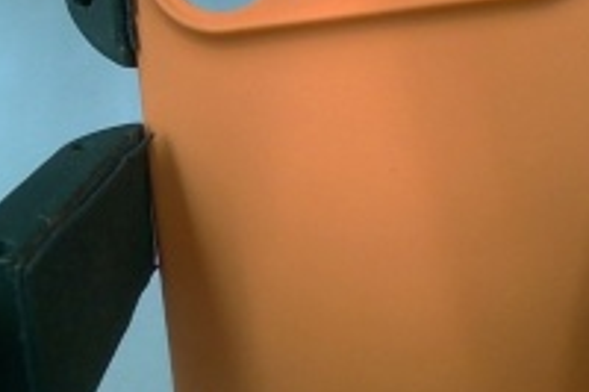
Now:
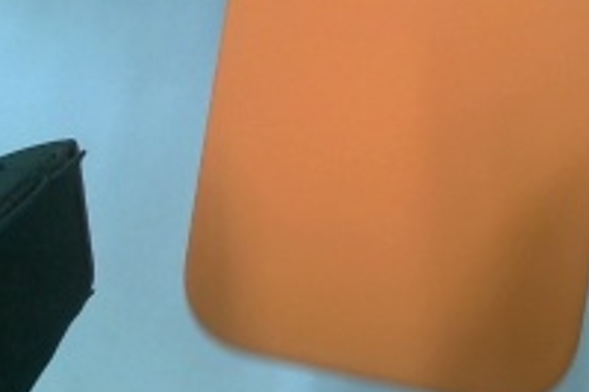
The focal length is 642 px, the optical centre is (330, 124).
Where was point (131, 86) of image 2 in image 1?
[47, 117]
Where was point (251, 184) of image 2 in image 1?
hidden
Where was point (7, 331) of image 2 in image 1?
on the gripper
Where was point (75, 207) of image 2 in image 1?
on the gripper
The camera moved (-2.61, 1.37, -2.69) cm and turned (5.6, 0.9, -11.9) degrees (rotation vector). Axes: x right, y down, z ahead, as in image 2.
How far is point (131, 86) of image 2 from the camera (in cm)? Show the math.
In image 1: (47, 117)
Lens distortion: small
With the camera's turn undone = (47, 117) rotated by (-5.6, -0.9, 11.9) degrees = (36, 120)
Disparity in x = 36 - 131 = -95 px
Pixels from centre = 36 - 330 = -294 px
Depth = (focal length · move right - pixels from centre · move ahead) / disparity = (642 · (-2.61) - (-294) · (-2.69)) / (-95) = (-1675.62 - 790.86) / (-95) = -2466.48 / (-95) = 26.0 cm
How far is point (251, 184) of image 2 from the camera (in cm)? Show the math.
In image 1: hidden, so can't triangulate
Depth ≈ 11.1 cm
